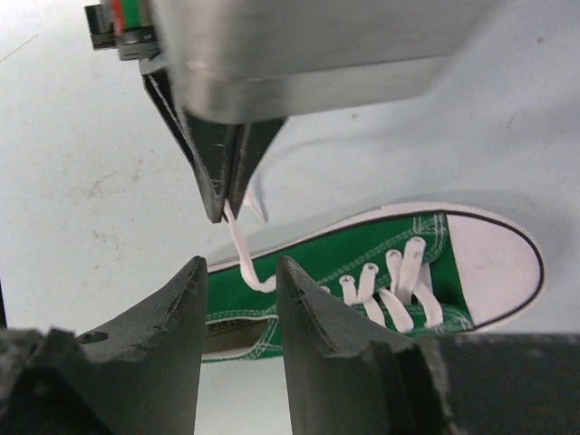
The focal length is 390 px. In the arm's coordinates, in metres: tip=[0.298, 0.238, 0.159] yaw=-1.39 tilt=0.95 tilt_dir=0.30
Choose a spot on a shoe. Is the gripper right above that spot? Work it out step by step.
Shoe: pixel (431, 265)
Where the gripper would land: (253, 259)
Gap right in the image ≈ 0.102 m
Gap up in the image ≈ -0.007 m
Image right, in the arm's axes = (cos(yaw), sin(yaw)) = (cos(-1.39), sin(-1.39)) = (0.180, -0.984)
Image up, in the arm's axes = (-sin(yaw), cos(yaw)) = (0.984, 0.180)
Move = gap right × image right + gap up × image up = 0.102 × (0.180, -0.984) + (-0.007) × (0.984, 0.180) = (0.011, -0.102) m
Target = tip + move = (0.298, 0.238) + (0.011, -0.102) = (0.309, 0.136) m
Distance to move = √(0.011² + (-0.102)²) = 0.103 m
Lined up (within 0.02 m)? 0.103 ≥ 0.02, so no
